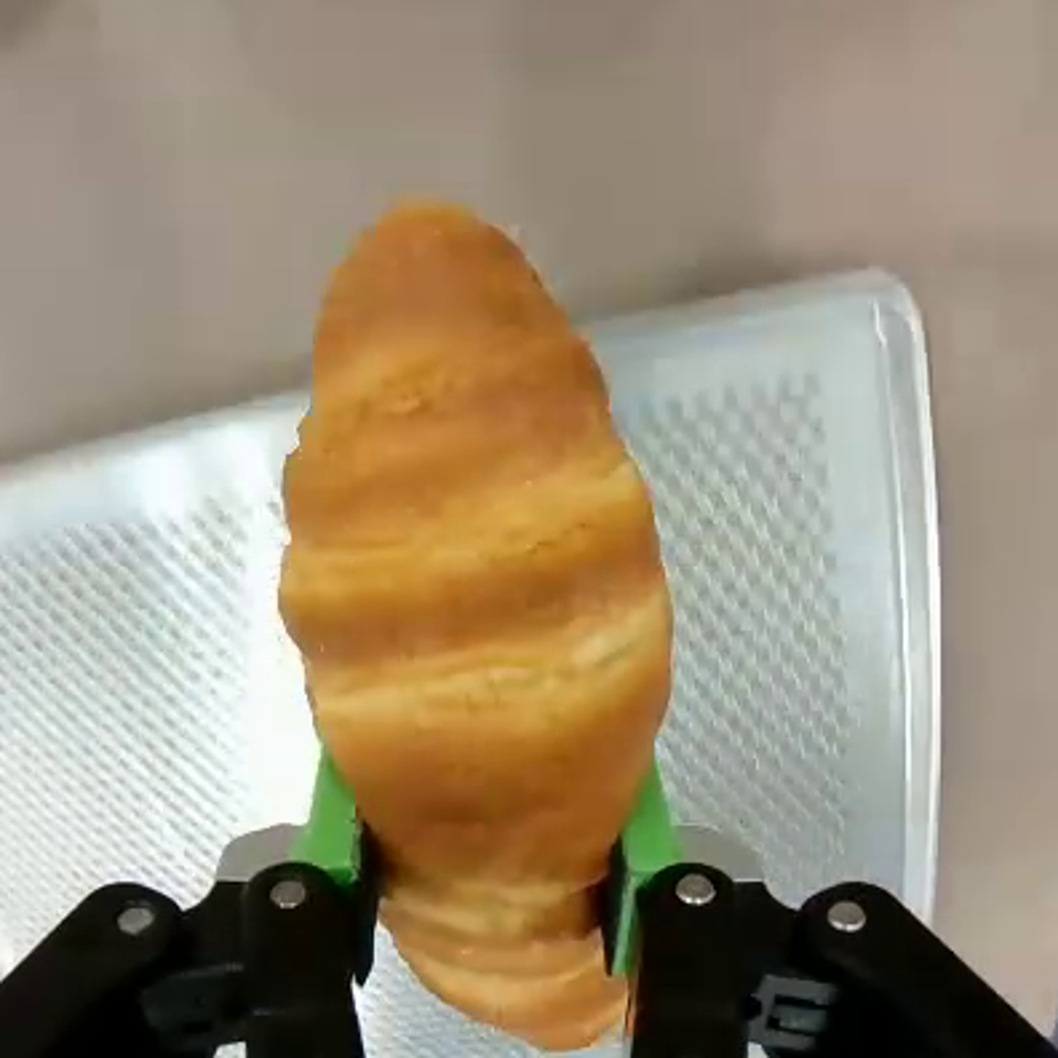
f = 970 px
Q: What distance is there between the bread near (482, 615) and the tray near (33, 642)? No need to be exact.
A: Roughly 10 inches.
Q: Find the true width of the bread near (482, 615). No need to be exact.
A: My estimate is 2 inches.
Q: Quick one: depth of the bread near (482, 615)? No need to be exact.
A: Roughly 4 inches from the viewpoint.
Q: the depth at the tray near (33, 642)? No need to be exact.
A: Approximately 12 inches.
